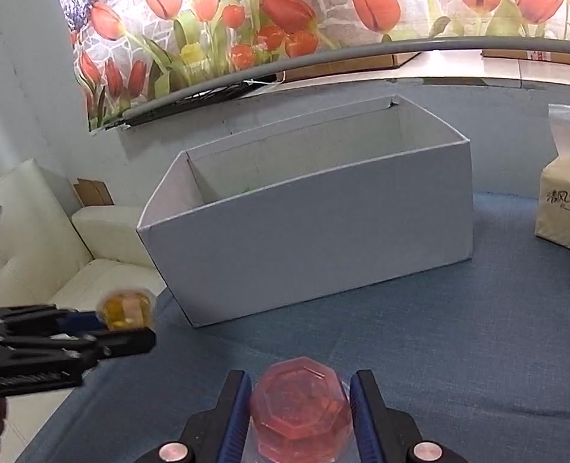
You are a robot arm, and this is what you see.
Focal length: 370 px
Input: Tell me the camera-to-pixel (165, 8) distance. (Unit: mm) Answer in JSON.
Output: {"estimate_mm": 559}
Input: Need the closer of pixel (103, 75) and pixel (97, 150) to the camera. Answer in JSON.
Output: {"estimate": "pixel (103, 75)"}
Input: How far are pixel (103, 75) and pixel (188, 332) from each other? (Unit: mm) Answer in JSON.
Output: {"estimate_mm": 678}
